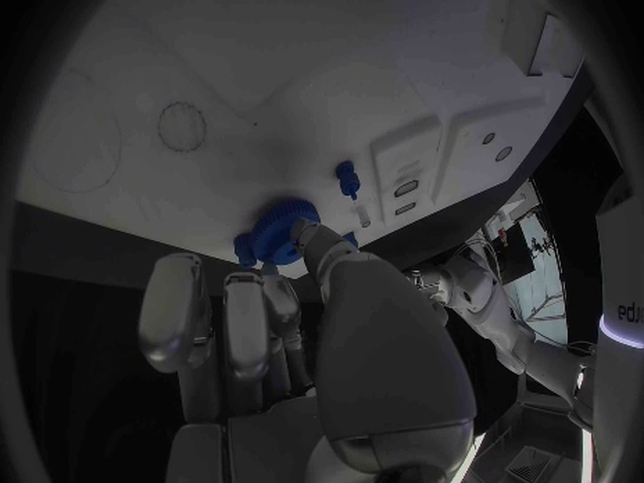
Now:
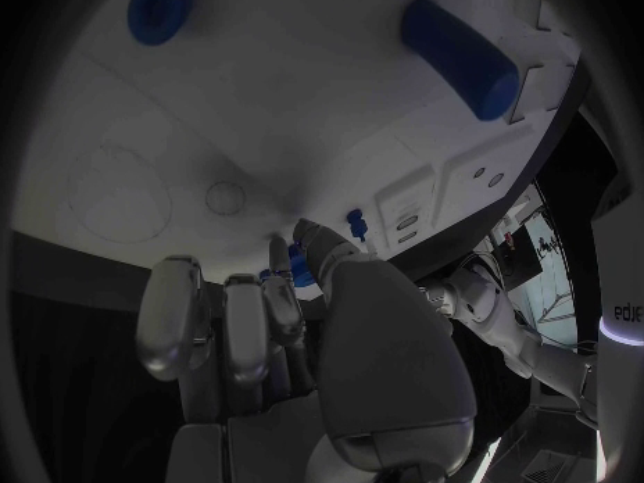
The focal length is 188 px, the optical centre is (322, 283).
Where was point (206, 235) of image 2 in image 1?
[163, 181]
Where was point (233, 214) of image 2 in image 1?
[194, 151]
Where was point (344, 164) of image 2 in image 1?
[333, 91]
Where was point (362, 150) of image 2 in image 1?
[356, 75]
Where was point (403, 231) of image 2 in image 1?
[401, 199]
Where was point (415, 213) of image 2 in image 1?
[416, 176]
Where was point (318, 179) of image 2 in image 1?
[299, 109]
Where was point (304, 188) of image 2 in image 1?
[281, 119]
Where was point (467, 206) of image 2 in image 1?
[470, 181]
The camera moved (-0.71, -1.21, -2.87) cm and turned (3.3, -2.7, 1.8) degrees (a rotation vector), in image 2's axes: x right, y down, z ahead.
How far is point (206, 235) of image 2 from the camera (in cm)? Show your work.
Same point in image 1: (163, 181)
Lens distortion: too large to triangulate
Depth by eye ≈ 11.1 cm
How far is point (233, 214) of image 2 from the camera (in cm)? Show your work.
Same point in image 1: (194, 151)
Lens distortion: too large to triangulate
Depth by eye ≈ 10.7 cm
